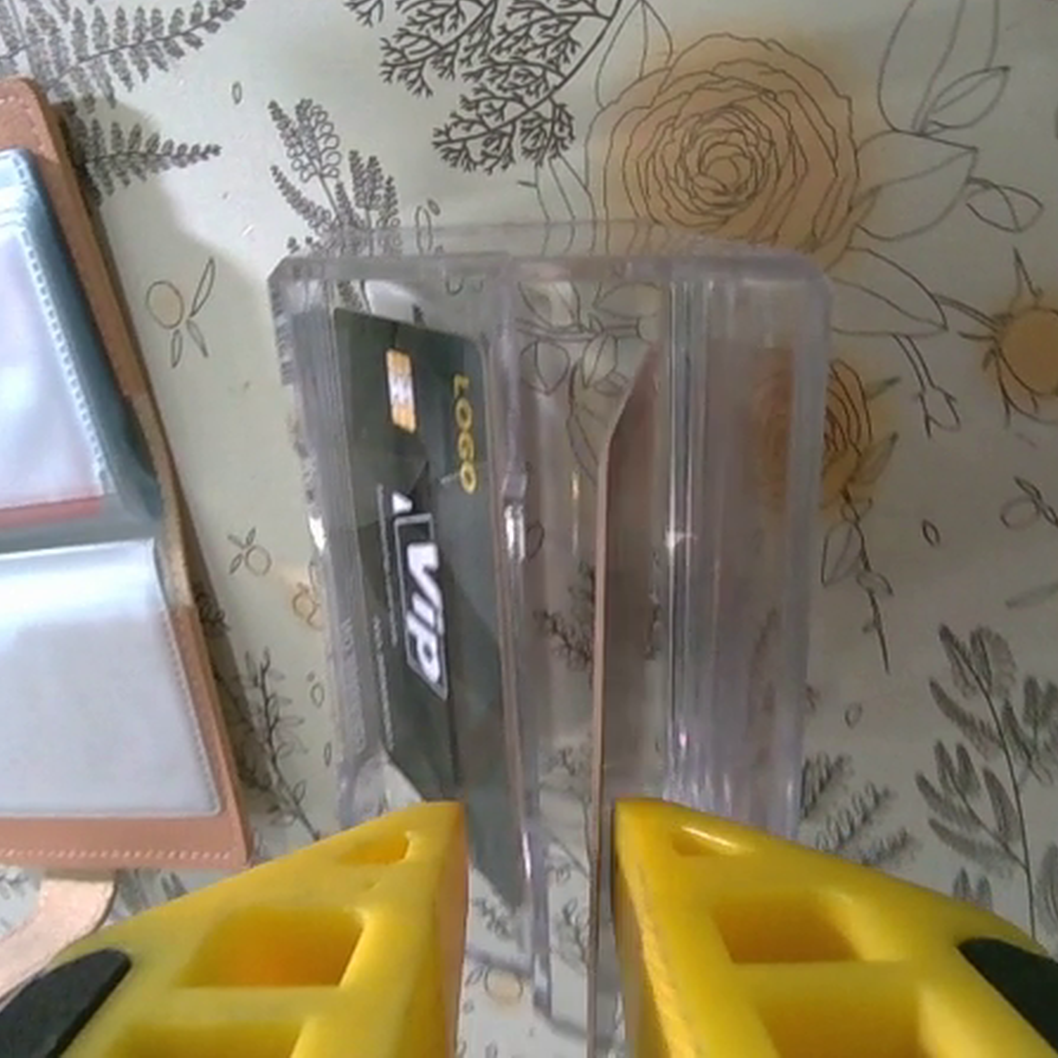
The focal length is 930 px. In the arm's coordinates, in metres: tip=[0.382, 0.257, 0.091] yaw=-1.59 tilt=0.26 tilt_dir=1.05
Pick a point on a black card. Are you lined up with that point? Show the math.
Black card: at (443, 673)
Where the gripper would land: (630, 558)
Error right in the image ≈ -0.027 m
Error up in the image ≈ -0.012 m
Image right, in the arm's axes = (cos(yaw), sin(yaw)) = (cos(-1.59), sin(-1.59)) = (-0.019, -1.000)
Image up, in the arm's axes = (-sin(yaw), cos(yaw)) = (1.000, -0.019)
Move = error right × image right + error up × image up = -0.027 × (-0.019, -1.000) + (-0.012) × (1.000, -0.019) = (-0.011, 0.027) m
New position = tip + move = (0.382, 0.257) + (-0.011, 0.027) = (0.371, 0.284) m
Distance to move = √((-0.011)² + 0.027²) = 0.029 m
Lined up (within 0.02 m)? 0.029 ≥ 0.02, so no
